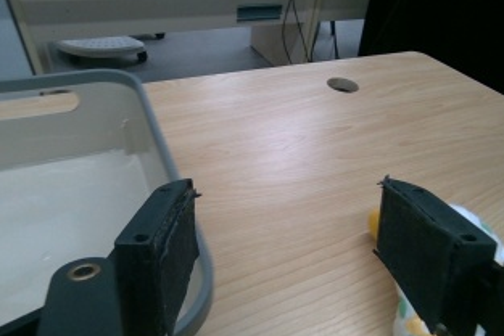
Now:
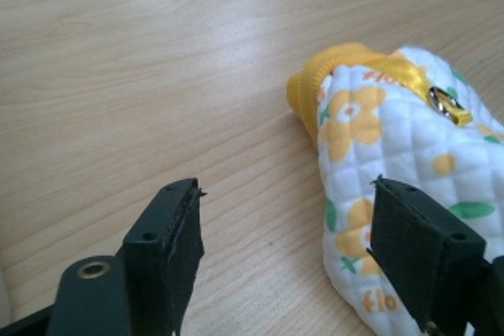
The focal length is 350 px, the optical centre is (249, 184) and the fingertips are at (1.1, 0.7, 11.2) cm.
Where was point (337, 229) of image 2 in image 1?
[406, 316]
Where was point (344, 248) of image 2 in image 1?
[410, 329]
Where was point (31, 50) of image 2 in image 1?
[191, 167]
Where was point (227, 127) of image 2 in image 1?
[324, 237]
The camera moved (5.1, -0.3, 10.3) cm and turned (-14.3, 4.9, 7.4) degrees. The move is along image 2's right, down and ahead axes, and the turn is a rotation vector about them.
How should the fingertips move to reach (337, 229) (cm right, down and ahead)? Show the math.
Match in image 1: (406, 316)
Lens distortion: small
With the camera's turn undone = (406, 316) rotated by (14.3, -4.9, -7.4) degrees = (373, 203)
Shift in x = 373 - 337 = 36 px
Pixels from centre = 373 - 249 = 124 px
Depth = (focal length · move right - pixels from centre · move ahead) / shift = (350 · 5.1 - 124 · 10.3) / 36 = (1785 - 1277.2) / 36 = 507.8 / 36 = 14.1 cm
Right of the camera = (x - centre x) · depth / focal length = (337 - 249) · 14.1 / 350 = 3.5 cm
Down from the camera = (y - centre y) · depth / focal length = (229 - 184) · 14.1 / 350 = 1.8 cm
Offset = (right, down, depth) - fingertips = (3.5, 1.8, 14.1) - (1.1, 0.7, 11.2) = (2.4, 1.1, 2.9) cm
Between the fingers? no
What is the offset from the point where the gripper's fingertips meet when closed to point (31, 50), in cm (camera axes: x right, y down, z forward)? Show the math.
Match in image 1: (191, 167)
Lens distortion: small
With the camera's turn undone = (191, 167) rotated by (14.3, -4.9, -7.4) degrees = (149, 86)
Shift in x = 149 - 31 = 118 px
Pixels from centre = 149 - 249 = -100 px
Depth = (focal length · move right - pixels from centre · move ahead) / shift = (350 · 5.1 - (-100) · 10.3) / 118 = (1785 - (-1030)) / 118 = 2815 / 118 = 23.9 cm
Right of the camera ≈ -15.1 cm
Down from the camera ≈ -9.2 cm
Offset = (right, down, depth) - fingertips = (-15.1, -9.2, 23.9) - (1.1, 0.7, 11.2) = (-16.2, -9.9, 12.7) cm
Between the fingers? no
